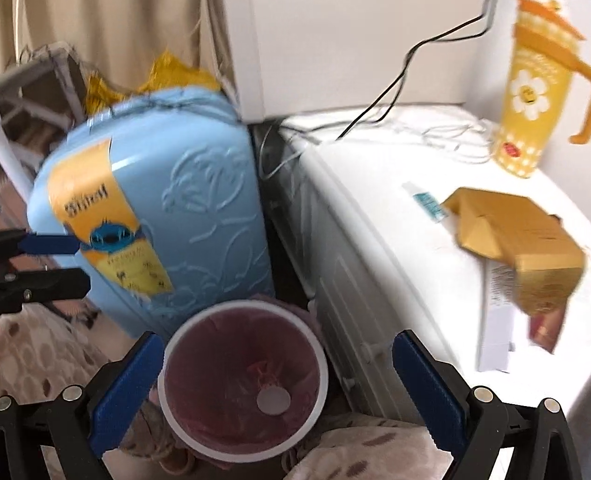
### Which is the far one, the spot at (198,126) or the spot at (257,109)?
The spot at (257,109), it's more distant.

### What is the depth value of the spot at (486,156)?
I'd say 36.1cm.

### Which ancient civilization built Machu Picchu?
Machu Picchu was built by the Inca civilization.

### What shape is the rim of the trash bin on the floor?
The rim of the bin is round.

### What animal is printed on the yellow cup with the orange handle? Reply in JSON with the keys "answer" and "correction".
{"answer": null, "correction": "The large white print on the yellow cup is a flower, not an animal."}

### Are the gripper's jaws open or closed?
The gripper's jaws are open.

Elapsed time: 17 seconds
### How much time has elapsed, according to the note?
The elapsed time is 17 seconds.

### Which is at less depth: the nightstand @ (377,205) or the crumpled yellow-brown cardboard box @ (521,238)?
The nearer one is the crumpled yellow-brown cardboard box.

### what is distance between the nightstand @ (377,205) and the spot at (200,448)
I'd say 38.6cm.

